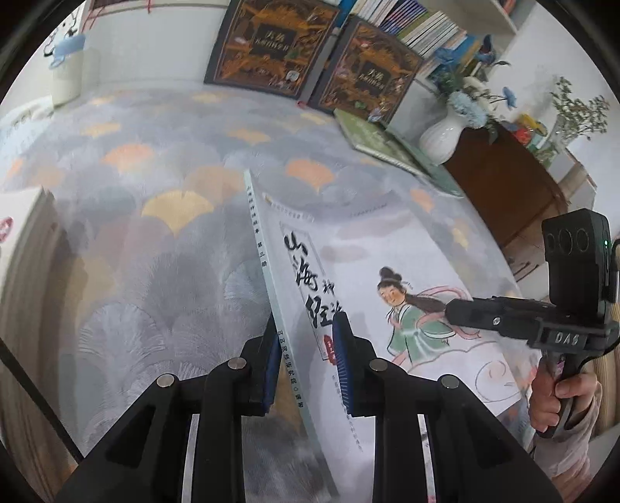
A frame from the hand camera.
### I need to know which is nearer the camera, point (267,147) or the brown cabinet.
Point (267,147)

